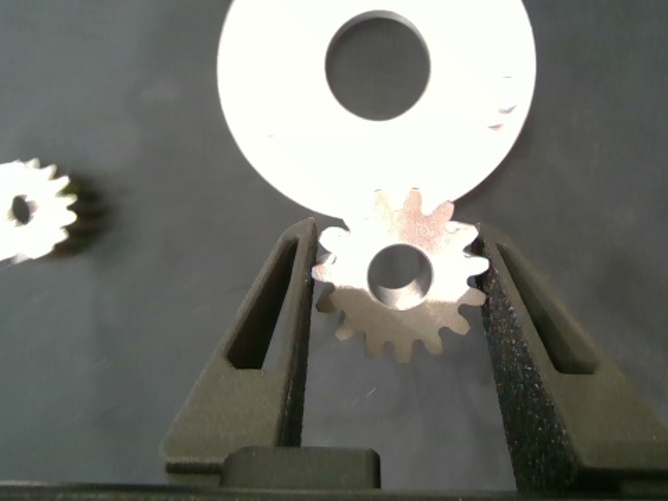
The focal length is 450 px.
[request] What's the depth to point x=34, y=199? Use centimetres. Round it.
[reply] 20cm.
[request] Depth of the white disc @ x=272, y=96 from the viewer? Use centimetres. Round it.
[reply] 20cm.
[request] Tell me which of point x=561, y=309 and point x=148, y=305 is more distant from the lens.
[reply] Point x=148, y=305.
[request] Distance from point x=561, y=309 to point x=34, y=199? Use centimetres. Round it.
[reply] 21cm.
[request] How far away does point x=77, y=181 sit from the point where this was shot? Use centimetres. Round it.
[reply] 22cm.
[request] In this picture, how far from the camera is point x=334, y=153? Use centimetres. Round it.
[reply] 20cm.
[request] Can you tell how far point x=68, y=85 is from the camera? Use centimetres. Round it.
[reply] 22cm.
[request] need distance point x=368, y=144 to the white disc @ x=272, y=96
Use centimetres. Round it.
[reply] 5cm.
